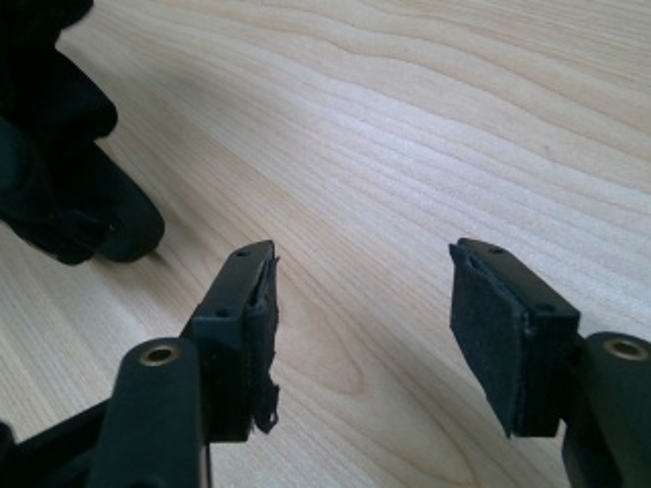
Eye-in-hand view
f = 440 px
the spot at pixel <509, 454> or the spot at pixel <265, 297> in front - the spot at pixel <265, 297>
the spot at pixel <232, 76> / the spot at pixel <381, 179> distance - 9.9 cm
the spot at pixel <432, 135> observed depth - 16.8 cm
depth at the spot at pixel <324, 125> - 18.4 cm
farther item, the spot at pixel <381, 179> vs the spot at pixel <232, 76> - the spot at pixel <232, 76>
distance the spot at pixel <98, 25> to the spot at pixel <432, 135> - 22.3 cm
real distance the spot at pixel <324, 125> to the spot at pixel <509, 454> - 13.5 cm
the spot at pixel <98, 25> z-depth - 26.7 cm
